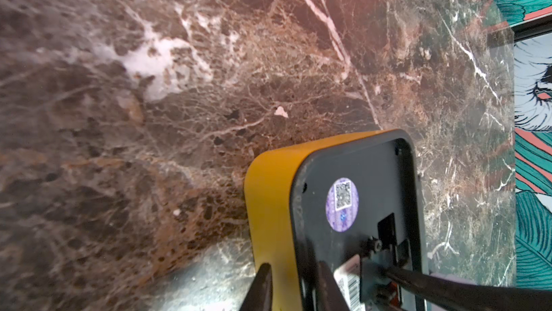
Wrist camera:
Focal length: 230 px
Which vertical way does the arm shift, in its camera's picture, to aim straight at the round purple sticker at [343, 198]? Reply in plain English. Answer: To be aimed dead at the round purple sticker at [343, 198], I should move in my camera view up.
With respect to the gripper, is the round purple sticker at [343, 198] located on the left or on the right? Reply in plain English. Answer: Relative to my fingers, the round purple sticker at [343, 198] is on my right.
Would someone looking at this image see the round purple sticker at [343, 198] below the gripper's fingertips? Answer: No.
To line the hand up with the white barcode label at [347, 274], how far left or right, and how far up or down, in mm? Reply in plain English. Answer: To aim the arm at the white barcode label at [347, 274], jog it 27 millimeters right and 13 millimeters down.
